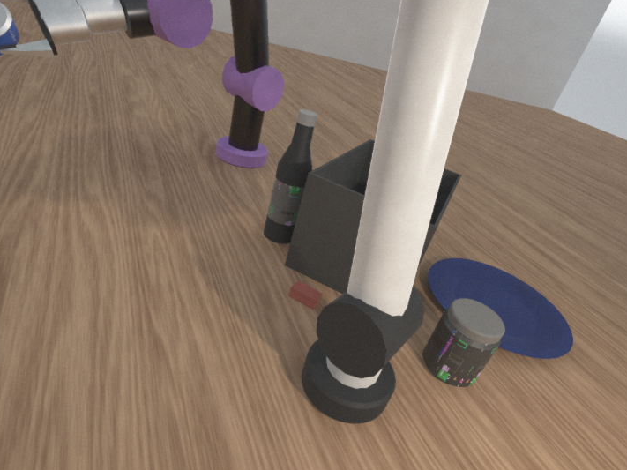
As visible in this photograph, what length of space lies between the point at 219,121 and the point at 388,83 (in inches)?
39.10

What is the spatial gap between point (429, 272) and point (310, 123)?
0.346m

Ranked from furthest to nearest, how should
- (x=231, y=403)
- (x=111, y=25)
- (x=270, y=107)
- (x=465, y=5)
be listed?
(x=270, y=107)
(x=111, y=25)
(x=231, y=403)
(x=465, y=5)

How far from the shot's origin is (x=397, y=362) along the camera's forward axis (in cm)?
54.0

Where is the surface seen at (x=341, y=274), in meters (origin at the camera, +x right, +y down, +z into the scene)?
(0.045, 0.063, 0.629)

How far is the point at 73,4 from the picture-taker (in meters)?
0.580

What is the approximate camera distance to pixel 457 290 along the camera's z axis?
730 millimetres

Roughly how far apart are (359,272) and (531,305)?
522mm

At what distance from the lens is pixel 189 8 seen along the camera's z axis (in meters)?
0.630

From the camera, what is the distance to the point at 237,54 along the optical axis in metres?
0.868

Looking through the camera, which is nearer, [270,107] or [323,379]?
[323,379]

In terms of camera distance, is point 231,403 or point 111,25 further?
point 111,25

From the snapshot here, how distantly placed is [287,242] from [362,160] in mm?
248

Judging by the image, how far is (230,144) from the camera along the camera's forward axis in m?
0.983

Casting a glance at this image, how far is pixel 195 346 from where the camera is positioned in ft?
1.584

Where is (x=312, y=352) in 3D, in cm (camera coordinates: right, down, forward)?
(-0.1, 14.0, 47.2)

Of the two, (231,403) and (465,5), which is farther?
(231,403)

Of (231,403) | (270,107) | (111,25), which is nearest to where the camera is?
(231,403)

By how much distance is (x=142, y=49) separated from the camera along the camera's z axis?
1.799m

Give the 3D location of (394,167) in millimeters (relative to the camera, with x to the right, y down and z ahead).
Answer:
(68, -57, 334)

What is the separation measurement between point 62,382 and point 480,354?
46.8cm

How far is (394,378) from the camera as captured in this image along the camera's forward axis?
1.539ft

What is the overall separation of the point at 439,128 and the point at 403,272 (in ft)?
0.437
